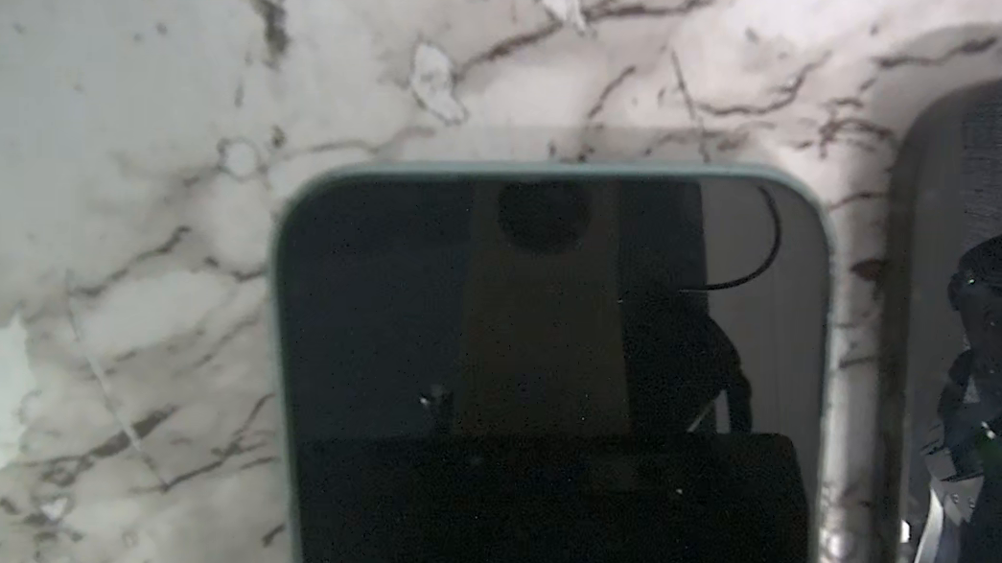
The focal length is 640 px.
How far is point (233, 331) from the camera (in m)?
0.087
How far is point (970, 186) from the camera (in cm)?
7.9
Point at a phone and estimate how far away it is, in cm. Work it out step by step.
Pixel: (555, 341)
Endpoints: (292, 523), (812, 523)
Size in the image = 812 − 292 = 520 px
Physical size ≈ 7.2 cm
Depth = focal length × physical size ÷ size in the image = 640 × 7.2 ÷ 520 = 8.9 cm
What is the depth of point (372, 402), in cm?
8.5
